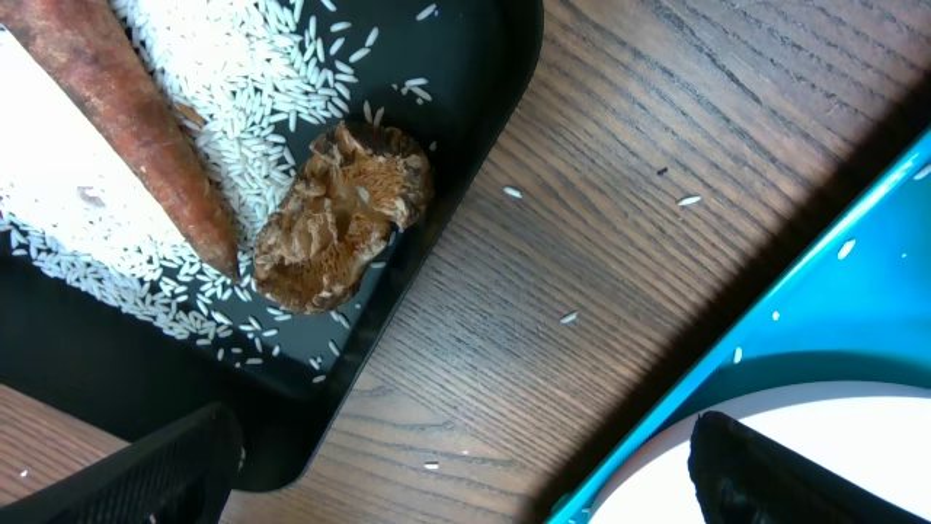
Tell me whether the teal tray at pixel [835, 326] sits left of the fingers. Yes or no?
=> no
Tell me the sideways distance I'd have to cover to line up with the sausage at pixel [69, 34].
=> left: 105 mm
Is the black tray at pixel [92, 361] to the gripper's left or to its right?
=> left
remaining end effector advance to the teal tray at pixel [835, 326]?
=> 62 mm
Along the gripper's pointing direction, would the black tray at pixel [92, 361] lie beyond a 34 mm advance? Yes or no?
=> yes
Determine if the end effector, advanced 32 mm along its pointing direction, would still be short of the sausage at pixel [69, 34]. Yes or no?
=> yes
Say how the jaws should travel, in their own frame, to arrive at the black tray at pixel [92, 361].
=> left: 136 mm, down: 35 mm and forward: 66 mm
